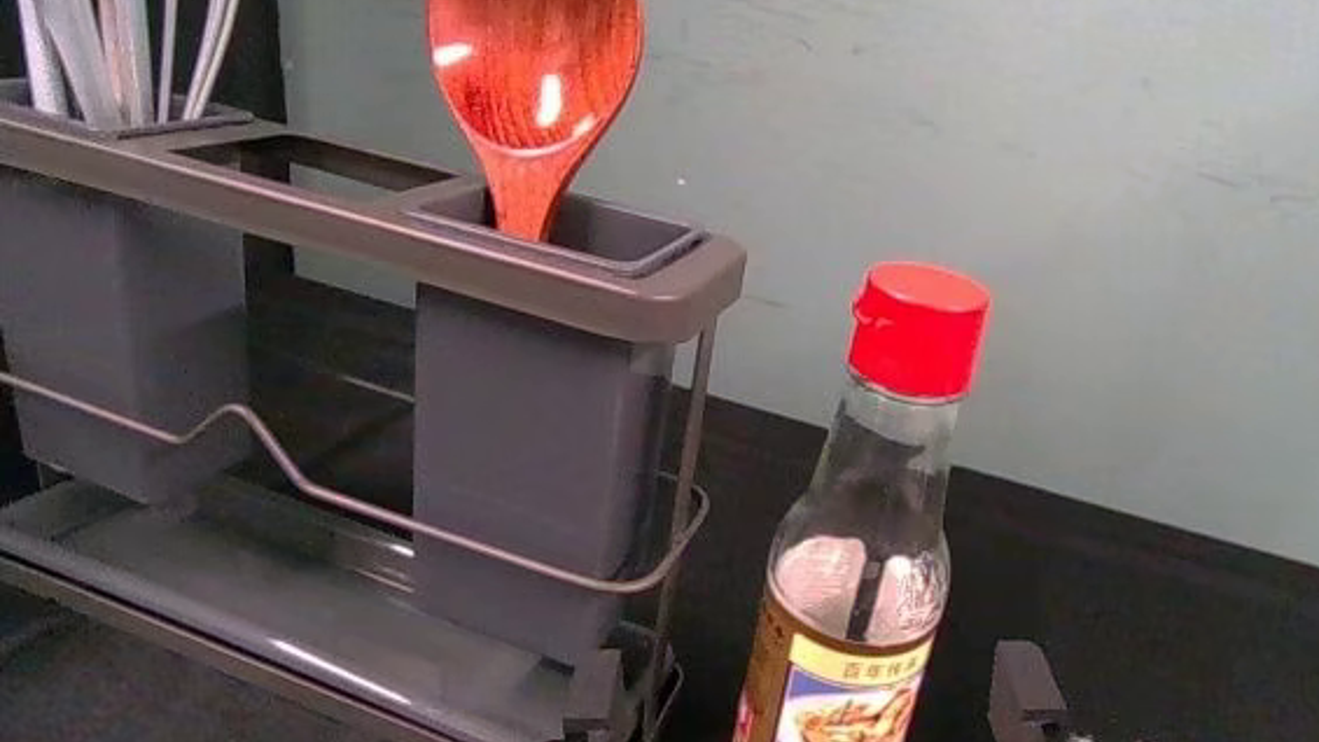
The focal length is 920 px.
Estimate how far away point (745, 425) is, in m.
0.496
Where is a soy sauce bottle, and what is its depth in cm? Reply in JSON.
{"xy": [834, 689], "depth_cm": 22.4}
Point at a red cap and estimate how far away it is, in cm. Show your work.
Position in the image: (918, 330)
Edges: (852, 316), (981, 346)
Span in pixels = √((981 - 852)² + (346 - 316)²) = 132 px
Real span ≈ 2.9 cm
Depth = focal length × real span / span in pixels = 920 × 2.9 / 132 = 20.2 cm
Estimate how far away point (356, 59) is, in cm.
85.5
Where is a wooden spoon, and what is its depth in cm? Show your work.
Position in the image: (535, 38)
Edges: (433, 66), (640, 66)
Span in pixels = 640 - 433 = 207 px
Real span ≈ 5.7 cm
Depth = focal length × real span / span in pixels = 920 × 5.7 / 207 = 25.3 cm
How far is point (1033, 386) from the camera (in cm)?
77.5
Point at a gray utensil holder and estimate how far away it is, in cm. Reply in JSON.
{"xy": [575, 281], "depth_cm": 20.2}
